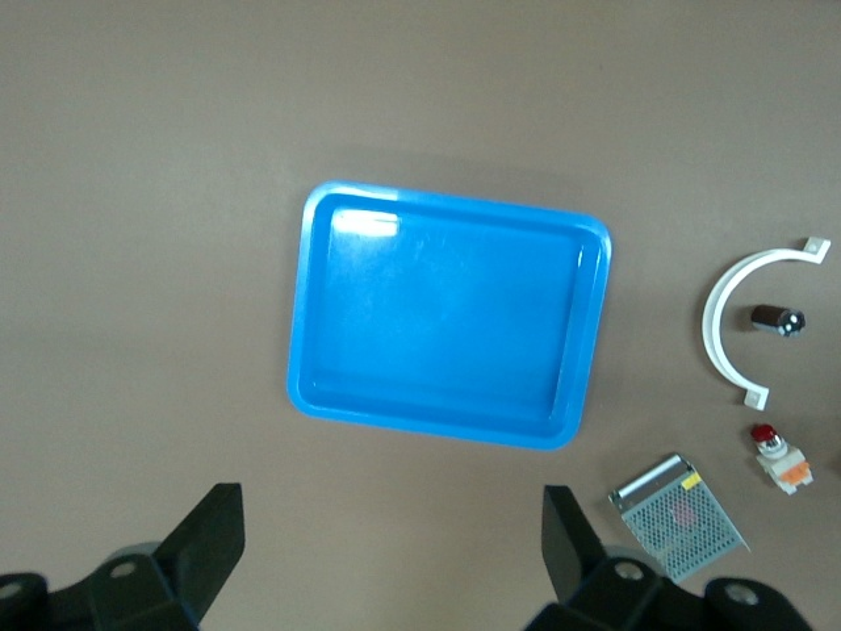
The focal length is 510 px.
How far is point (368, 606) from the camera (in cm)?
64.3
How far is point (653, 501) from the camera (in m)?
0.57
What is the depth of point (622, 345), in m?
0.59
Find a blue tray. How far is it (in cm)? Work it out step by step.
Location: (444, 318)
Edges: (296, 294), (595, 336)
Size in the image = sqrt((595 - 296)^2 + (336 - 294)^2) = 302 px
Physical size: about 33.3 cm
Depth = focal length * physical size / size in the image = 510 * 33.3 / 302 = 56.2 cm
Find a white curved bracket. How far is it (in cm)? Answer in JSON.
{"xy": [816, 249], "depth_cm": 54.2}
